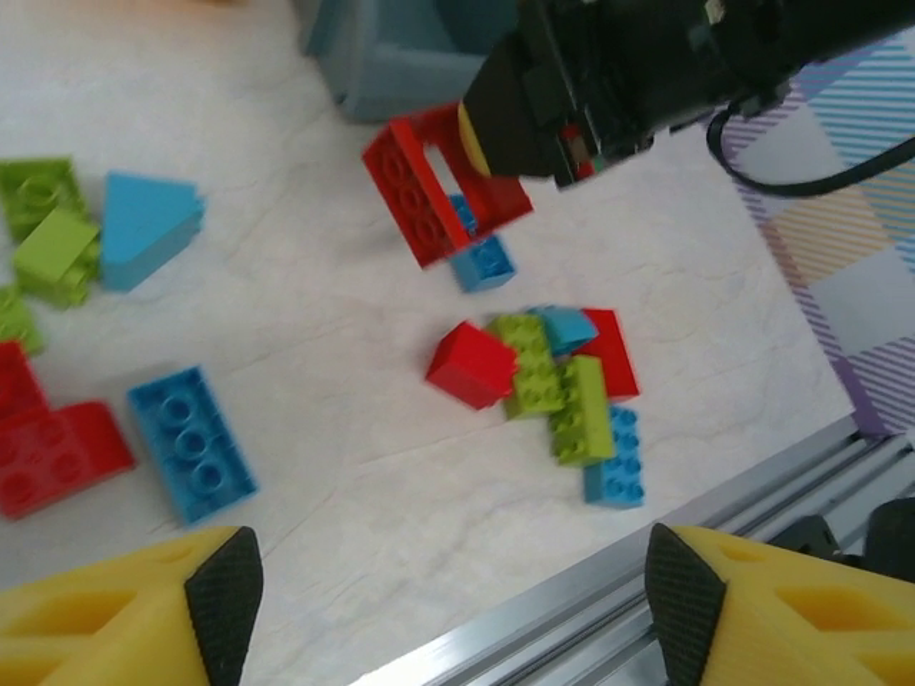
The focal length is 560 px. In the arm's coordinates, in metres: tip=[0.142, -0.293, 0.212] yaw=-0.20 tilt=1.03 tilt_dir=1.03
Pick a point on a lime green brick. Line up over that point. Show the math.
Lime green brick: pixel (55, 260)
Spot straight below the gripper: (235, 608)
Gap right in the image ≈ -0.101 m
Gap up in the image ≈ 0.129 m
Image right, in the arm's axes = (cos(yaw), sin(yaw)) = (cos(-0.20), sin(-0.20)) = (0.980, -0.199)
Image up, in the arm's axes = (-sin(yaw), cos(yaw)) = (0.199, 0.980)
Move = gap right × image right + gap up × image up = -0.101 × (0.980, -0.199) + 0.129 × (0.199, 0.980) = (-0.073, 0.147) m
Target = tip + move = (0.142, -0.293) + (-0.073, 0.147) = (0.069, -0.146) m
Distance to move = √((-0.073)² + 0.147²) = 0.164 m
Already lined up (within 0.02 m)? 0.164 ≥ 0.02, so no
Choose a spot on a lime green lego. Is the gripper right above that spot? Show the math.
Lime green lego: pixel (582, 436)
Spot straight below the gripper: (235, 608)
Gap right in the image ≈ 0.176 m
Gap up in the image ≈ 0.095 m
Image right, in the arm's axes = (cos(yaw), sin(yaw)) = (cos(-0.20), sin(-0.20)) = (0.980, -0.199)
Image up, in the arm's axes = (-sin(yaw), cos(yaw)) = (0.199, 0.980)
Move = gap right × image right + gap up × image up = 0.176 × (0.980, -0.199) + 0.095 × (0.199, 0.980) = (0.191, 0.058) m
Target = tip + move = (0.142, -0.293) + (0.191, 0.058) = (0.333, -0.235) m
Distance to move = √(0.191² + 0.058²) = 0.200 m
Lined up (within 0.02 m)? 0.200 ≥ 0.02, so no
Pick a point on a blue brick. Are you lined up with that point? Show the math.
Blue brick: pixel (186, 432)
Spot straight below the gripper: (235, 608)
Gap right in the image ≈ -0.036 m
Gap up in the image ≈ 0.067 m
Image right, in the arm's axes = (cos(yaw), sin(yaw)) = (cos(-0.20), sin(-0.20)) = (0.980, -0.199)
Image up, in the arm's axes = (-sin(yaw), cos(yaw)) = (0.199, 0.980)
Move = gap right × image right + gap up × image up = -0.036 × (0.980, -0.199) + 0.067 × (0.199, 0.980) = (-0.022, 0.073) m
Target = tip + move = (0.142, -0.293) + (-0.022, 0.073) = (0.120, -0.220) m
Distance to move = √((-0.022)² + 0.073²) = 0.076 m
Lined up (within 0.02 m)? 0.076 ≥ 0.02, so no
